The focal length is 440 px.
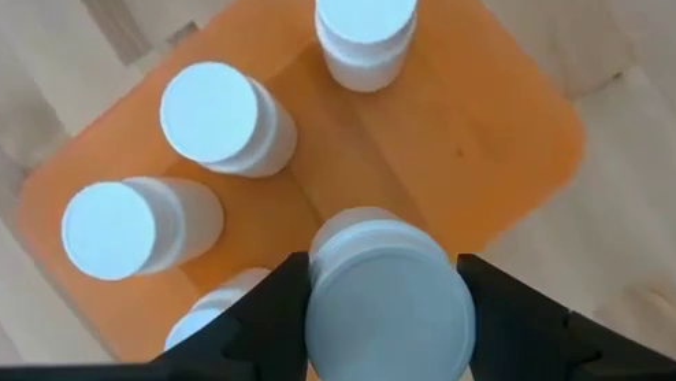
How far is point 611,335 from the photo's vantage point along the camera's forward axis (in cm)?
6.5

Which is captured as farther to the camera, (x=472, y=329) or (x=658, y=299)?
(x=658, y=299)

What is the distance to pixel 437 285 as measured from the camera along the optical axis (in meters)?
0.089

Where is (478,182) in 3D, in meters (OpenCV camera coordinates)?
(0.071, -0.004, 0.222)

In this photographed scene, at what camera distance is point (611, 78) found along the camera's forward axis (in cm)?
21.8

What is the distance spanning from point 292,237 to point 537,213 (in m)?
0.124

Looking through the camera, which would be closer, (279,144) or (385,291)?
(385,291)

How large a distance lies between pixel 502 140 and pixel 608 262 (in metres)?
0.081

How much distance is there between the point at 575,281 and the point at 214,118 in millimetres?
189

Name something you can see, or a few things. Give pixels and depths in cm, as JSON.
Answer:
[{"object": "pill bottle", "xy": [390, 315], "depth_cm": 9.0}, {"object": "basket", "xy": [504, 124], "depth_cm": 22.1}]

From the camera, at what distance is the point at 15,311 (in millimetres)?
239

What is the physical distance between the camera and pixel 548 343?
0.212 feet

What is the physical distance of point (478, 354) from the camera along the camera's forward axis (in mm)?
89

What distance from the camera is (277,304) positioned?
77mm

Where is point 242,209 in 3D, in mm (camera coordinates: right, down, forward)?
(-49, 10, 230)

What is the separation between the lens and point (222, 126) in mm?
156

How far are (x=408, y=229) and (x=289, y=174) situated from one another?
13.6cm

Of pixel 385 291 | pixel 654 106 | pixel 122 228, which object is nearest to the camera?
pixel 385 291
